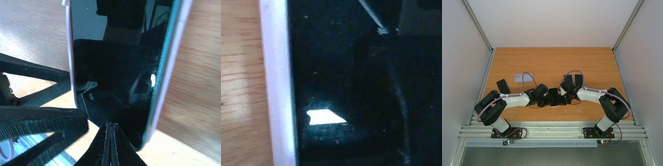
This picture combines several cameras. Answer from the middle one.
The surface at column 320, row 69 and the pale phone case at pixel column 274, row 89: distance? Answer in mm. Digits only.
13
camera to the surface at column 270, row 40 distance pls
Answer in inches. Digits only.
3.1
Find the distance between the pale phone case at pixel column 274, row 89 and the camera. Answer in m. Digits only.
0.084
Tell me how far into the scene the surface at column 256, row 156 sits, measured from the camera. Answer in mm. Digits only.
97
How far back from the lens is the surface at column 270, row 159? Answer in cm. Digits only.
10.0
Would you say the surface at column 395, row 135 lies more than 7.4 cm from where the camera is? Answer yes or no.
Yes.
